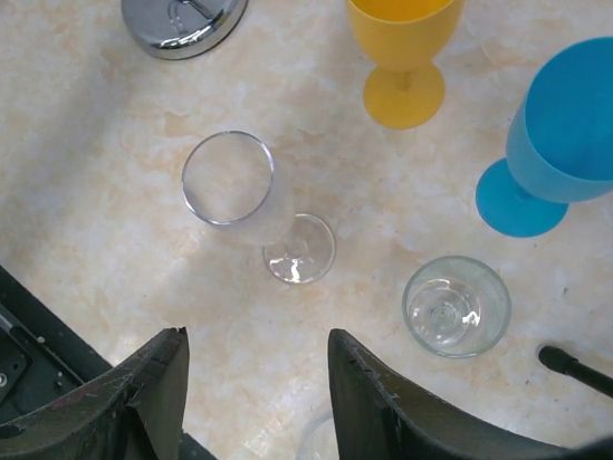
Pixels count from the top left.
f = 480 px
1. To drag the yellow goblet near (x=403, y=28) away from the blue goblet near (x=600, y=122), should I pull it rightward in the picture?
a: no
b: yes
a
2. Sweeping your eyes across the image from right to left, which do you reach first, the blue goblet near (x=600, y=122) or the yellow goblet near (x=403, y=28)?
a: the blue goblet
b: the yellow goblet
a
